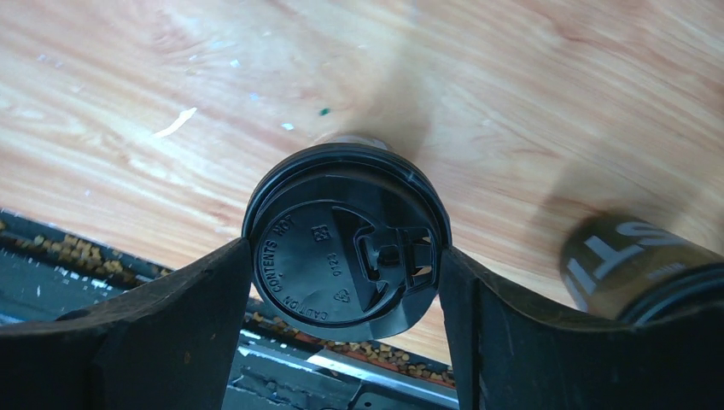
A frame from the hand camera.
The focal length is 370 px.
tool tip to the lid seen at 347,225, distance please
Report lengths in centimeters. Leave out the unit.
1.8
